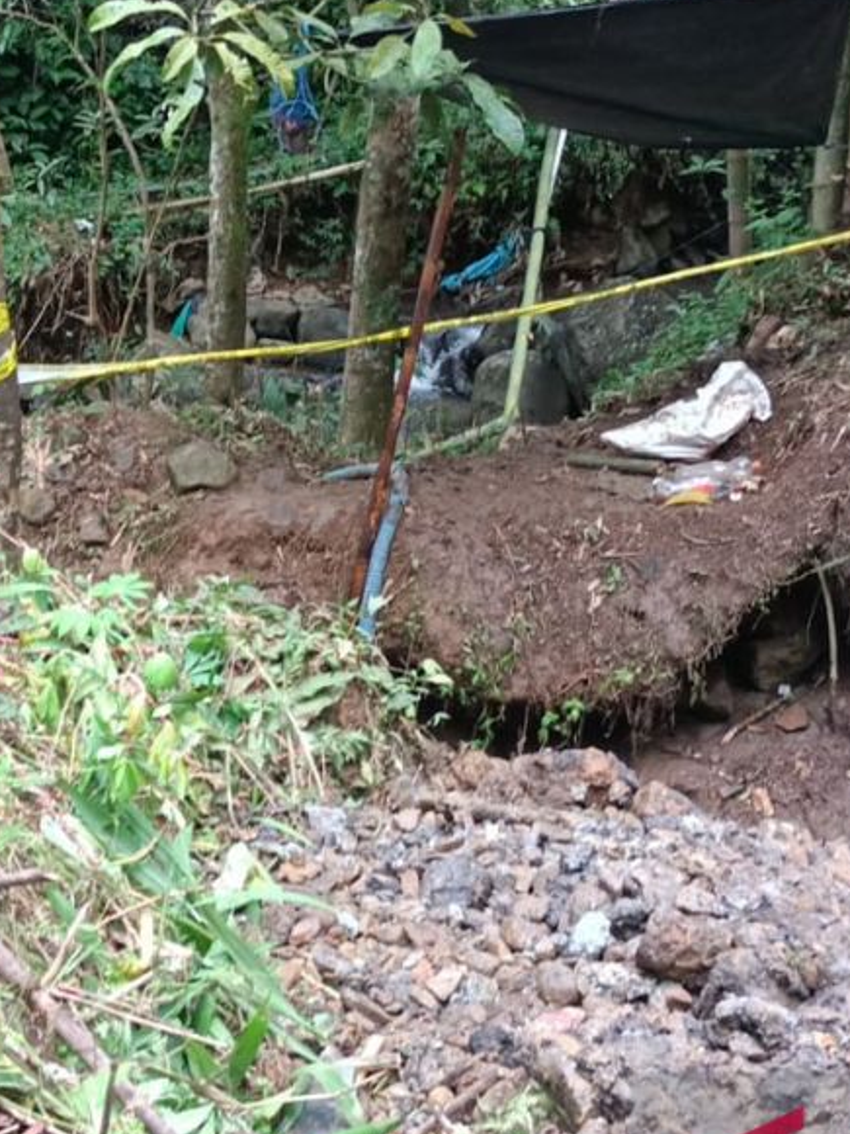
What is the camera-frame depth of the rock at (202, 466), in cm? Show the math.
Edges: (166, 466), (236, 466)
True size across the view ≈ 23.3 cm
Size in the image = 236 - 166 = 70 px
Focal length ≈ 1670 px
Depth = focal length * true size / size in the image = 1670 * 23.3 / 70 = 555.9 cm
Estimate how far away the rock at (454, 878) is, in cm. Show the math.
Edges: (423, 881), (493, 881)
True size across the view ≈ 15.3 cm
Size in the image = 493 - 423 = 70 px
Depth = focal length * true size / size in the image = 1670 * 15.3 / 70 = 365.0 cm
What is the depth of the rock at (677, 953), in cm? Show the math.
Edges: (647, 922), (730, 948)
True size across the view ≈ 16.6 cm
Size in the image = sqrt((730 - 647)^2 + (948 - 922)^2) = 87 px
Depth = focal length * true size / size in the image = 1670 * 16.6 / 87 = 318.6 cm
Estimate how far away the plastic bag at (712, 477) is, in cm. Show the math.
Edges: (653, 489), (759, 475)
True size across the view ≈ 34.9 cm
Size in the image = sqrt((759 - 653)^2 + (489 - 475)^2) = 107 px
Depth = focal length * true size / size in the image = 1670 * 34.9 / 107 = 544.7 cm
